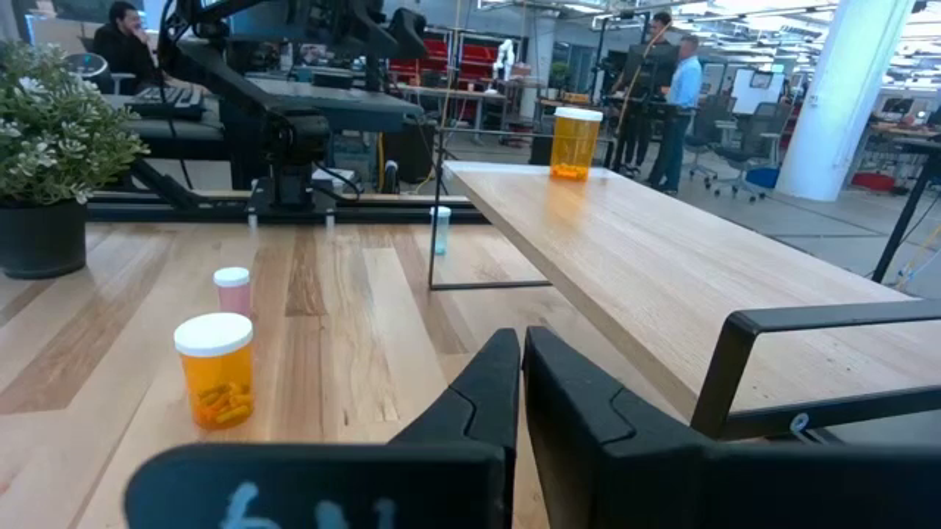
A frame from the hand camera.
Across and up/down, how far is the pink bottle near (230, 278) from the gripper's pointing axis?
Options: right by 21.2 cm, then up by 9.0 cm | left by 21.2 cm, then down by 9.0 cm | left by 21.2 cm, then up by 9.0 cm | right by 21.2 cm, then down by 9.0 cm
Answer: left by 21.2 cm, then down by 9.0 cm
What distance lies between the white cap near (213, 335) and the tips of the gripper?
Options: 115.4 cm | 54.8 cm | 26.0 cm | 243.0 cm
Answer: 26.0 cm
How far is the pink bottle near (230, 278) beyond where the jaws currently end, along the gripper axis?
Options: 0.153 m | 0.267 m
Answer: 0.267 m
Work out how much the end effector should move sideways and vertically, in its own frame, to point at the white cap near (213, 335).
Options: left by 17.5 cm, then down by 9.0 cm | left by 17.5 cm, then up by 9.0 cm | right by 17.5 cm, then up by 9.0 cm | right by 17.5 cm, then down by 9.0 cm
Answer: left by 17.5 cm, then down by 9.0 cm
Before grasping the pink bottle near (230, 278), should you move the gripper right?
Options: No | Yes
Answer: No
